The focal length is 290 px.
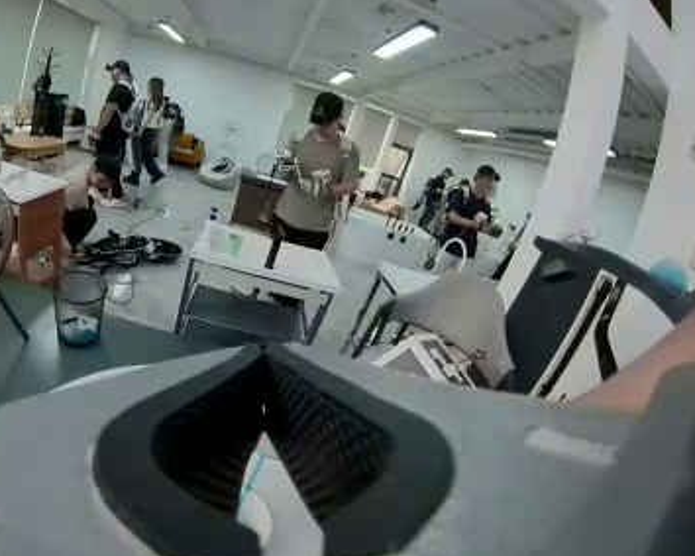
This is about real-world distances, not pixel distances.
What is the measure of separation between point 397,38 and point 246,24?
2.75 meters

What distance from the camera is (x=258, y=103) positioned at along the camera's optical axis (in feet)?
13.73

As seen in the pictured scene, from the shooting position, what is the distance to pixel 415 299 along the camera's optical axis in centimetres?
122.0

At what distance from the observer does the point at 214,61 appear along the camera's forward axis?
3.73 m

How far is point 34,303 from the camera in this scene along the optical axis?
3.145ft

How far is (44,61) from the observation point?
85.58 inches

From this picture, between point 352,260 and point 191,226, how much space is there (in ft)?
7.17

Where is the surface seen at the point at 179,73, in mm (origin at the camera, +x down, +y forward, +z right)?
(-3442, 3672, -2762)

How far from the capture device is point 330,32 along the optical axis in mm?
3172

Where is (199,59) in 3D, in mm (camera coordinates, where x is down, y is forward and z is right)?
(-3644, 3644, -2375)

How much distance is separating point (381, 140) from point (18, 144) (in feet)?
18.21

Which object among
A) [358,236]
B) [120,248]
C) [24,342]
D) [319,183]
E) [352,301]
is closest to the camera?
[24,342]

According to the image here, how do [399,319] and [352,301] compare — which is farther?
[352,301]

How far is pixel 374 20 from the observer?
2637 millimetres

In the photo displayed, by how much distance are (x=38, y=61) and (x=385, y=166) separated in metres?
6.06

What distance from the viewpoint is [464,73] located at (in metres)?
3.14

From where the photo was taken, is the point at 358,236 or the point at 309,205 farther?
the point at 358,236

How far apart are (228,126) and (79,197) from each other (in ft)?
11.45

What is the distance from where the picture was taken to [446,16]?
2.11 m

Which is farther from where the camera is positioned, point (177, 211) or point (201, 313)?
point (177, 211)

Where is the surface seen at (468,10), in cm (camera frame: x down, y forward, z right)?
(-221.1, 196.3, 124.0)

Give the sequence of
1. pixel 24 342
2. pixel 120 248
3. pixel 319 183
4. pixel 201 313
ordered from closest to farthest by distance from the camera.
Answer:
pixel 24 342 < pixel 201 313 < pixel 319 183 < pixel 120 248

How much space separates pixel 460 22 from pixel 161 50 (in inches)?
186.29
